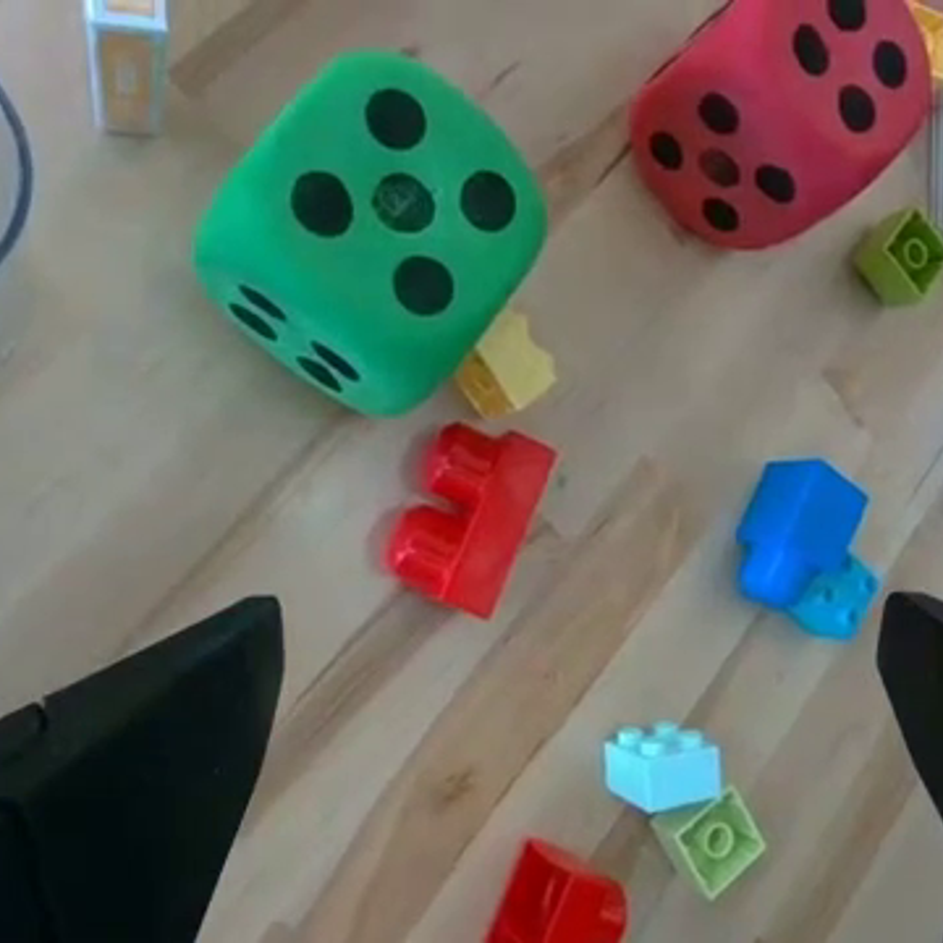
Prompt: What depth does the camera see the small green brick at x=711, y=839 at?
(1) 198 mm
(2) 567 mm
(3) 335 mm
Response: (3) 335 mm

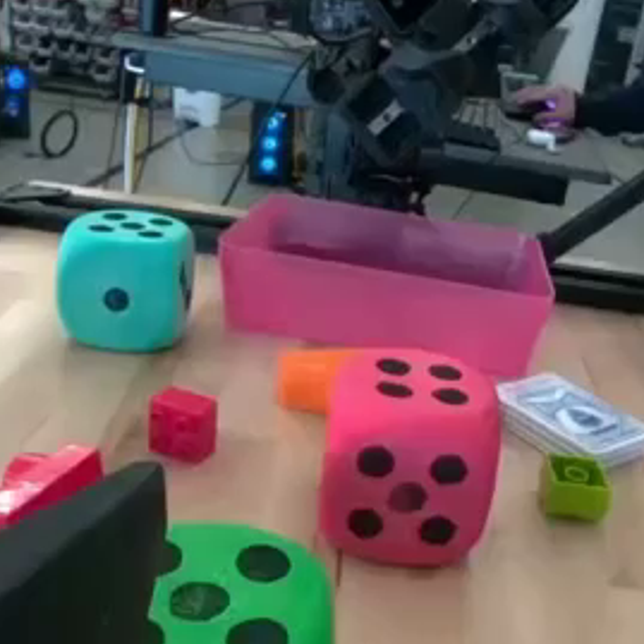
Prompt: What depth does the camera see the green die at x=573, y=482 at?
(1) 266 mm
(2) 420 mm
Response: (2) 420 mm

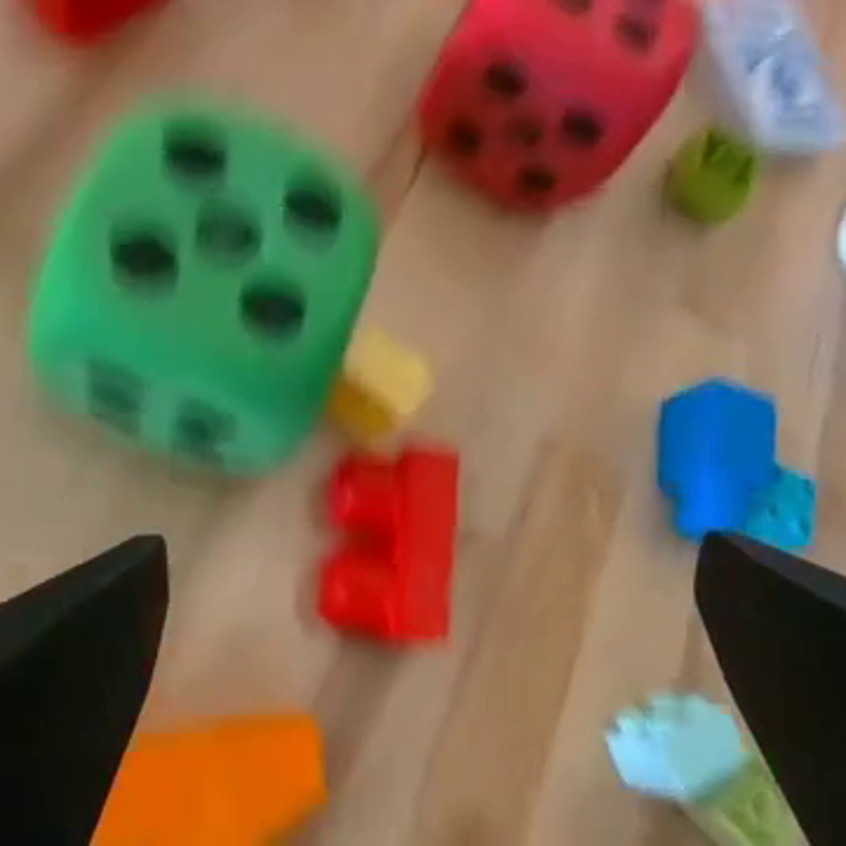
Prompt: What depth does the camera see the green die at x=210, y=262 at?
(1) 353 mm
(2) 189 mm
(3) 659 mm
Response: (2) 189 mm

